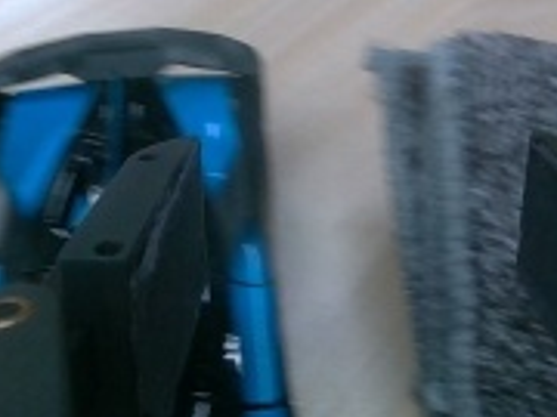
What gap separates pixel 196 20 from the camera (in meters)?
0.210

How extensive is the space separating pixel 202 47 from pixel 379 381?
9.0 cm

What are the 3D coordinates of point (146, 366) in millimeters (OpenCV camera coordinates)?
(-14, 17, 76)

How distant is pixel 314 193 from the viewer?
18.0 cm

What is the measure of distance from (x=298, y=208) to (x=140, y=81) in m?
0.052

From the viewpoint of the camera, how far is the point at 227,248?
5.63 inches

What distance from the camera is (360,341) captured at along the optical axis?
0.160 metres

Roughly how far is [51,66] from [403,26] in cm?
11.0

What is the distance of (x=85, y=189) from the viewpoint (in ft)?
0.483

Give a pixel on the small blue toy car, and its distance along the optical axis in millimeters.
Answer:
(258, 341), 135 millimeters

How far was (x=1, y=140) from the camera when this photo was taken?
0.502 ft

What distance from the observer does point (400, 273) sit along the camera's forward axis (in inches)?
6.65

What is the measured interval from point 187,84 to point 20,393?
0.113m

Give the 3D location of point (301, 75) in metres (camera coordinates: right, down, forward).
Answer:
(0.007, -0.040, 0.199)

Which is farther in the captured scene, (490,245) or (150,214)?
(490,245)

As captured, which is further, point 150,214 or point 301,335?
point 301,335

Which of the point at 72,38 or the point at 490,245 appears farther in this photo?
the point at 72,38

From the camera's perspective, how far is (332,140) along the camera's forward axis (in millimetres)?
188
